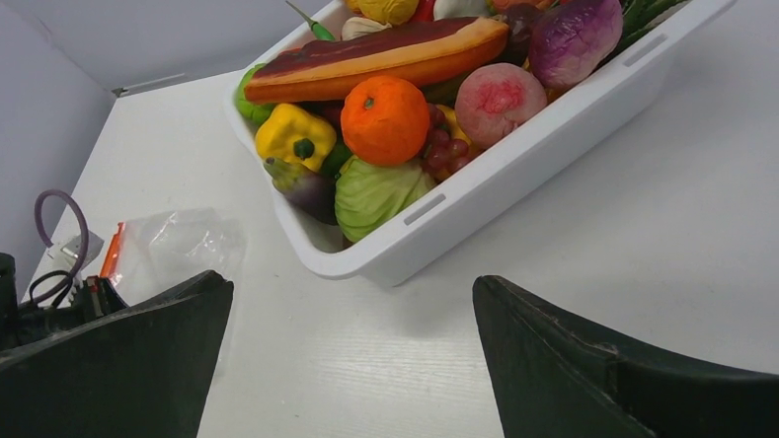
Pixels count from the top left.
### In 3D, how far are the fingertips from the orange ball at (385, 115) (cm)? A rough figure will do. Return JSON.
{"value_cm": 20}

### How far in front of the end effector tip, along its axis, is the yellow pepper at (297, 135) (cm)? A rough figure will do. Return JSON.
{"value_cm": 25}

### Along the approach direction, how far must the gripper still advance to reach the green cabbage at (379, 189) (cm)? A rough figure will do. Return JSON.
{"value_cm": 18}

